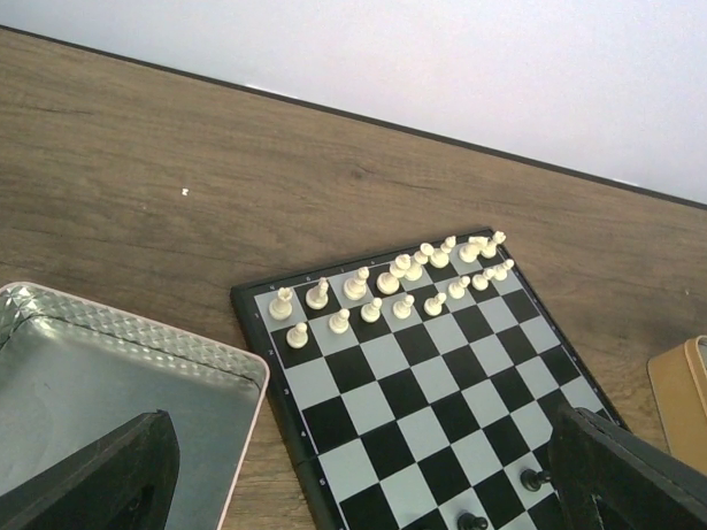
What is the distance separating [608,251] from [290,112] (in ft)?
1.367

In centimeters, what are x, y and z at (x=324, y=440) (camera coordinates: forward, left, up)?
(30.8, 2.0, -12.1)

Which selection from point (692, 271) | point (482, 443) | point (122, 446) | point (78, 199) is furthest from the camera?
point (692, 271)

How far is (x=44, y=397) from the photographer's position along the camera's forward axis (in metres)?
0.289

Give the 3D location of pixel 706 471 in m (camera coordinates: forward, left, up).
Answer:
(0.367, -0.298, -0.175)

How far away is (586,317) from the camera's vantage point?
18.45 inches

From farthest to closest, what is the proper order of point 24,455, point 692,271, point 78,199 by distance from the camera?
point 692,271, point 78,199, point 24,455

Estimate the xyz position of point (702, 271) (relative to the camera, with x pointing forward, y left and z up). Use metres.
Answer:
(0.576, -0.459, -0.009)

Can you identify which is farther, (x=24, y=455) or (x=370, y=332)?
(x=370, y=332)

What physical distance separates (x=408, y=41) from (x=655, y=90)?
316 mm

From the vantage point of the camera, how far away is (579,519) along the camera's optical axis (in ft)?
0.268

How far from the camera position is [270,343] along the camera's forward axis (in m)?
0.336

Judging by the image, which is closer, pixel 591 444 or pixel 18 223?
pixel 591 444

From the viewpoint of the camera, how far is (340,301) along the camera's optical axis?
0.373 m

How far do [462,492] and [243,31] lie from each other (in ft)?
1.607

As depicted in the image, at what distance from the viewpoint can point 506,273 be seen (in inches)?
17.32

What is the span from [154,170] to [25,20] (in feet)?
0.804

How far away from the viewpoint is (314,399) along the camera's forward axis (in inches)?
12.66

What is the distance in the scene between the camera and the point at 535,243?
0.512m

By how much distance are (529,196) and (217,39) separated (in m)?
0.407

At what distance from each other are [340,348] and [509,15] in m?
0.391

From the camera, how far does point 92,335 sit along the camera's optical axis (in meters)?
0.314

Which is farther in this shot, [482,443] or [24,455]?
[482,443]
